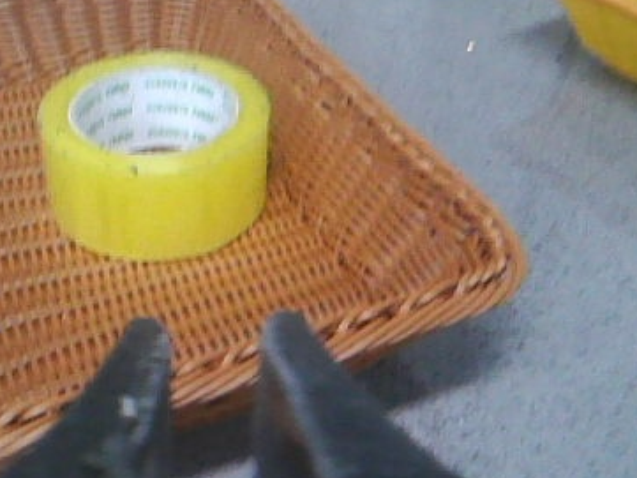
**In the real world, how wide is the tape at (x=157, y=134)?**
It's about 101 mm across.

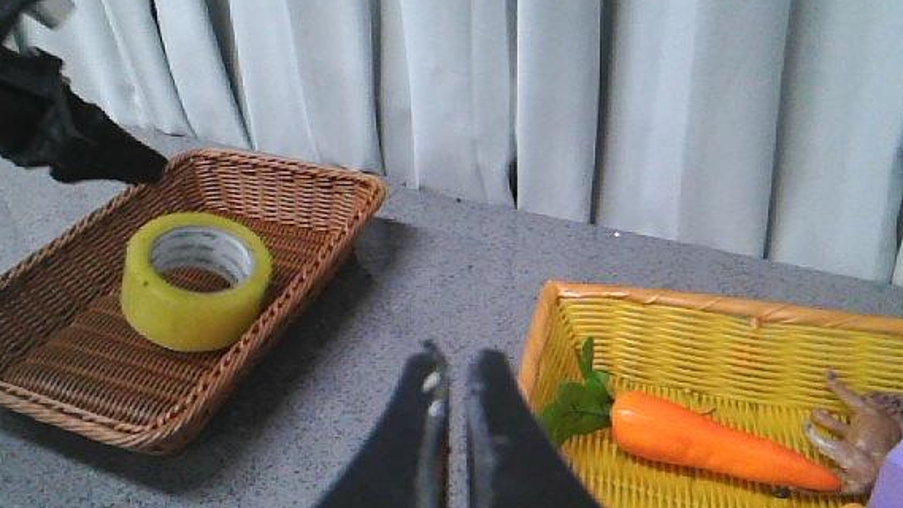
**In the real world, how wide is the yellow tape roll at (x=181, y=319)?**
It's about 112 mm across.

